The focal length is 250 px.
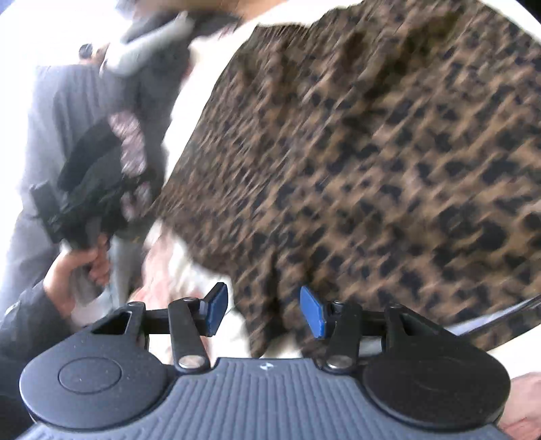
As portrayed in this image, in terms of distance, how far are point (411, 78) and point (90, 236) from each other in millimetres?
405

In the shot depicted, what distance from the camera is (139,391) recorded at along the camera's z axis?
42 millimetres

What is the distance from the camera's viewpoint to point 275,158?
0.901 ft

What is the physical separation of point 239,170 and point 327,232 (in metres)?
0.158

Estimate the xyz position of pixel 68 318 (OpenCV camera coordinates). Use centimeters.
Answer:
(-28.0, 12.5, 25.3)

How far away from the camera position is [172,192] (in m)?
0.433

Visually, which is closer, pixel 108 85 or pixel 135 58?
pixel 135 58

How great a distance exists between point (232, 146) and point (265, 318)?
231 mm

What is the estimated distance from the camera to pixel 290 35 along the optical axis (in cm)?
26.8

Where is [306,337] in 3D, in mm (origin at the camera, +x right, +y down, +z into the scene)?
(36, 99, 216)

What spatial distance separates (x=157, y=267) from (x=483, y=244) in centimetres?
48.0

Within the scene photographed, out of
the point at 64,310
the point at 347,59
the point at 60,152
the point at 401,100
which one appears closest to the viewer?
the point at 401,100

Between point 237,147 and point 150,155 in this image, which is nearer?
point 237,147

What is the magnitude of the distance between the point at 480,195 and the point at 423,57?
5.28 inches

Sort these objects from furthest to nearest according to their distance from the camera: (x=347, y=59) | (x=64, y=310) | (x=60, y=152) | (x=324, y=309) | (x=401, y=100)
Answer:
(x=60, y=152), (x=64, y=310), (x=347, y=59), (x=401, y=100), (x=324, y=309)

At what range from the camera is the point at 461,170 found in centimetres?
13.8

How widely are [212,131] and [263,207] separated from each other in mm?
210

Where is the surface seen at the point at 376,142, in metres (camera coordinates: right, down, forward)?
(0.089, -0.071, 0.183)

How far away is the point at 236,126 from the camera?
344mm

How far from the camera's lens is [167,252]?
42.6 cm

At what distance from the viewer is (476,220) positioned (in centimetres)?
12.8

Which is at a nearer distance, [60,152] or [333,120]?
[333,120]

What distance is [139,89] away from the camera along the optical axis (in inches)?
21.06
